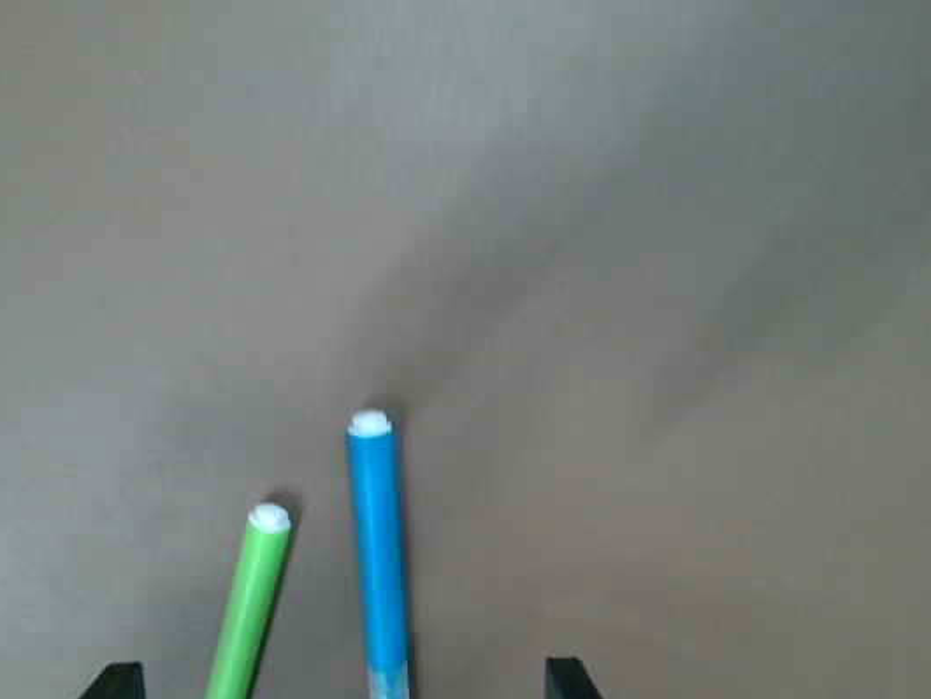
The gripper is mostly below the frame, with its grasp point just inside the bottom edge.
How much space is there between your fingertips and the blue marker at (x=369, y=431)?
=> roughly 3 in
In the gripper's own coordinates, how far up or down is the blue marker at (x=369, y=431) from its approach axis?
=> up: 2 in
